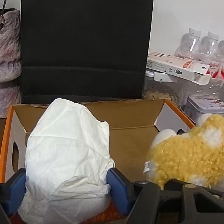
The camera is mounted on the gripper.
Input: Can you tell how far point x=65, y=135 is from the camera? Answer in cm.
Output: Somewhere near 15.3 centimetres.
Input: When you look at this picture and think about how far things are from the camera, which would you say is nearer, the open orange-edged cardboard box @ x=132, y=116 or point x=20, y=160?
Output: That's point x=20, y=160.
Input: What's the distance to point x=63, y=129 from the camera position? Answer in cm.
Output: Roughly 15.7 centimetres from the viewpoint.
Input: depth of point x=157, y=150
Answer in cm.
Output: 17.0 centimetres.
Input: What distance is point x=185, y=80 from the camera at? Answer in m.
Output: Point x=185, y=80 sits about 0.469 metres away.
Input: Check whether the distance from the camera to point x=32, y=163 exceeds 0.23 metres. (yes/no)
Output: No
